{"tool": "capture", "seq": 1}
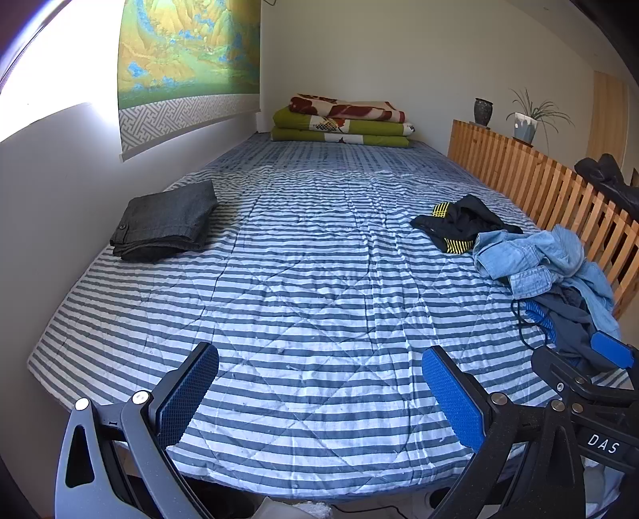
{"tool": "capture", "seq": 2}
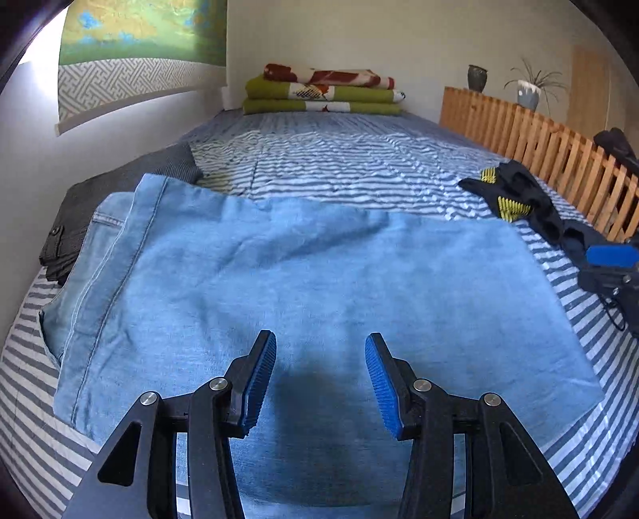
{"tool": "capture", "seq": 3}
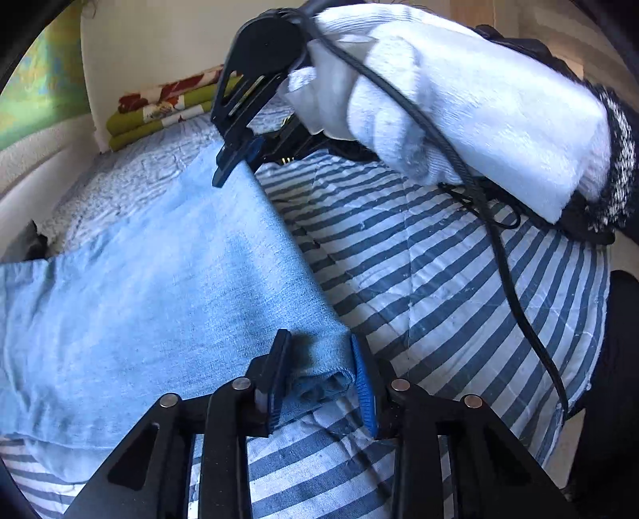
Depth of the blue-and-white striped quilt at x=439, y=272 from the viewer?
15.6 centimeters
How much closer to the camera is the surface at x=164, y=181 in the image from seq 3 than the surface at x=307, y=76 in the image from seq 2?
67.8 centimeters
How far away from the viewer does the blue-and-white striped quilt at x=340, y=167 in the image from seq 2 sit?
42.2 centimeters
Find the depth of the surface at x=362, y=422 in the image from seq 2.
11.6 centimeters
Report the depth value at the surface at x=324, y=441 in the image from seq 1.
21.7 centimeters
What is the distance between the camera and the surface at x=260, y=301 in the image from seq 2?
17.1 centimeters
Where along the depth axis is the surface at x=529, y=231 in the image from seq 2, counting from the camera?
30.1 centimeters
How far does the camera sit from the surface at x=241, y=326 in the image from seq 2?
15.5 centimeters
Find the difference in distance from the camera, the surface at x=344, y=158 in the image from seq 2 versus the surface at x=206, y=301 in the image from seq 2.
29.1 centimeters
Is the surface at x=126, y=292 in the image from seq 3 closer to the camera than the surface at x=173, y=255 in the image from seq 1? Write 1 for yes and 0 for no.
1
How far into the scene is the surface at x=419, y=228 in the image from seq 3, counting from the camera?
18.7 centimeters
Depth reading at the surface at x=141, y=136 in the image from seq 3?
88.2 centimeters
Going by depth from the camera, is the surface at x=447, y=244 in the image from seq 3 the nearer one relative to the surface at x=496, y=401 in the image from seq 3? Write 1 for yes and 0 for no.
0
